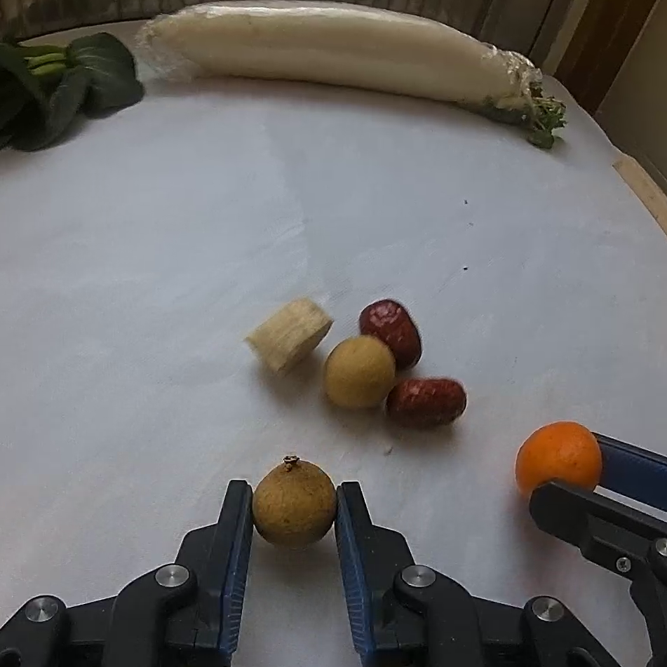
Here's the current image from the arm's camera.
**Making a collage where they overlap and the real depth order is kept, which of the long white radish at (330, 55) or the brown longan at (293, 506) goes in front?**
the brown longan

**Suppose the wrist-camera picture is spun 180 degrees. Of the brown longan at (293, 506) or the long white radish at (330, 55), which ends up closer to the image's bottom?**
the long white radish

